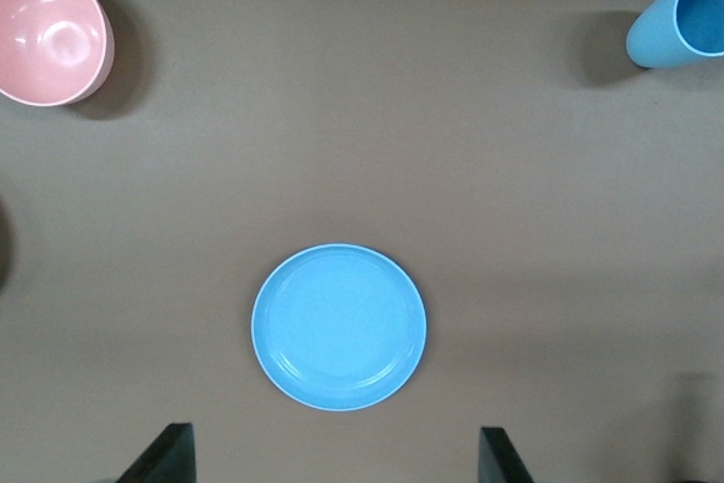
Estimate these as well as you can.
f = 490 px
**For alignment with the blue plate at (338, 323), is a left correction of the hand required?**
Yes

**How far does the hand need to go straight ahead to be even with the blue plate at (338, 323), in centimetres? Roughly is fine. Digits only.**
40

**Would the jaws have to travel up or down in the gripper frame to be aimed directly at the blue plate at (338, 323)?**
down

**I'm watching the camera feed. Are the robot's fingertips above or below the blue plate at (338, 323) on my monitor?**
Below

